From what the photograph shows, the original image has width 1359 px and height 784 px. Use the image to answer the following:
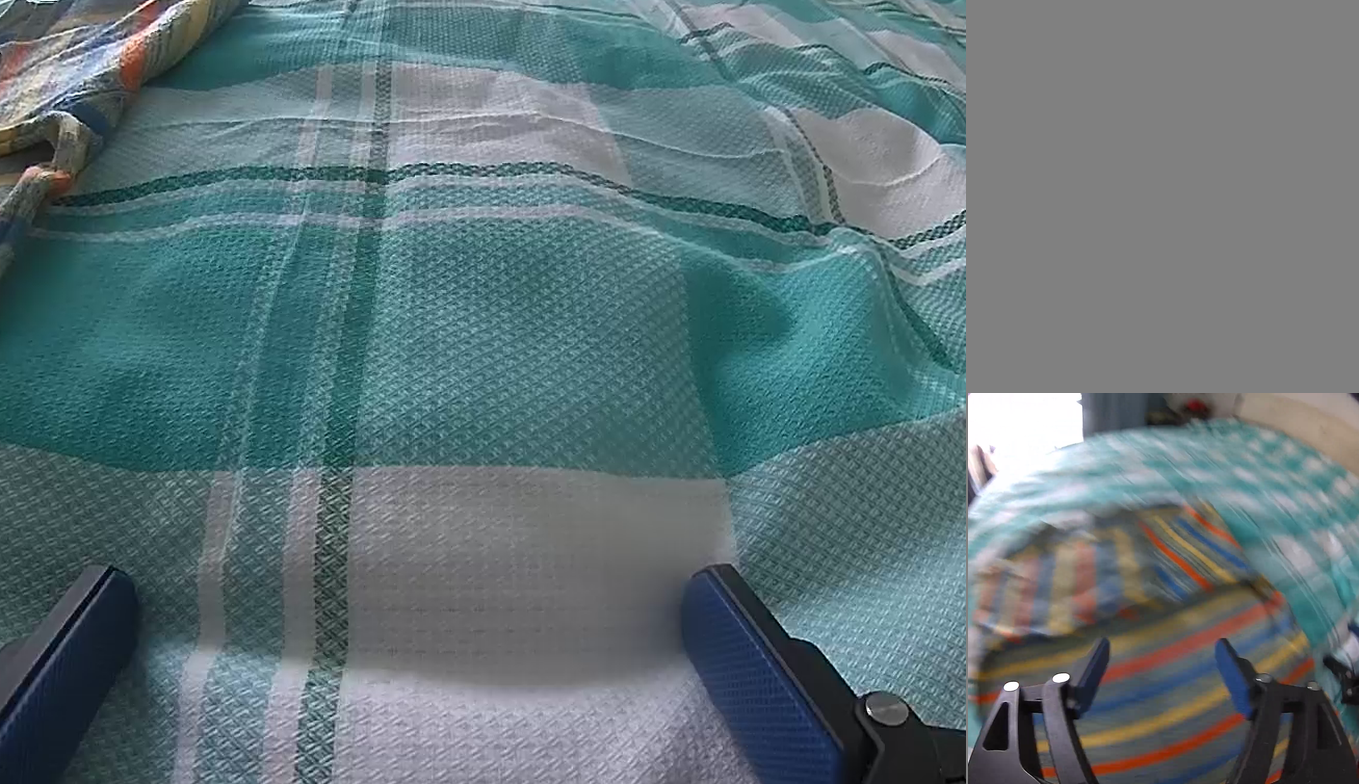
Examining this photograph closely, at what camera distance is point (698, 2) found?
32.1 centimetres

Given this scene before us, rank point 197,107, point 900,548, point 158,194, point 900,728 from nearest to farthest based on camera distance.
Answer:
1. point 900,728
2. point 900,548
3. point 158,194
4. point 197,107

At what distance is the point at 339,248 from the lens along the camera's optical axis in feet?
0.460

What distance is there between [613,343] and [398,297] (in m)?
0.044

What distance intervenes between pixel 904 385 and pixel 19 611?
0.183 m

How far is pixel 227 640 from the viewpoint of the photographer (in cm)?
8.7

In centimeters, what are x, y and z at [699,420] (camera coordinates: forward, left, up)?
(11.8, -4.1, -0.5)

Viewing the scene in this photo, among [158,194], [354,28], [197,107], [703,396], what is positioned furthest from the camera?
[354,28]

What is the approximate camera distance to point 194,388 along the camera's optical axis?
0.110 m

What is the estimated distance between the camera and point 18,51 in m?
0.228

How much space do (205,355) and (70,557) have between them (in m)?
0.047

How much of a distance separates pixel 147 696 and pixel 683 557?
3.45 inches

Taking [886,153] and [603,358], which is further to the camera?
[886,153]

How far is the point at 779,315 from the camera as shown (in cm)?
14.0

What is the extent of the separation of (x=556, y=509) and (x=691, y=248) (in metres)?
0.084

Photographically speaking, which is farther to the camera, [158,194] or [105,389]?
[158,194]

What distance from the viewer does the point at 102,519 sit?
9.4cm

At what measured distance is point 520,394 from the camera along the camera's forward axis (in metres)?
0.115

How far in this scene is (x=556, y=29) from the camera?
0.253 m

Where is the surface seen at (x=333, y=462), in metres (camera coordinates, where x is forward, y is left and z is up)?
(0.103, 0.024, -0.012)

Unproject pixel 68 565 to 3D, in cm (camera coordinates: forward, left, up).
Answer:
(8.8, 6.8, -3.0)

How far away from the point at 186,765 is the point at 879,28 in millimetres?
538
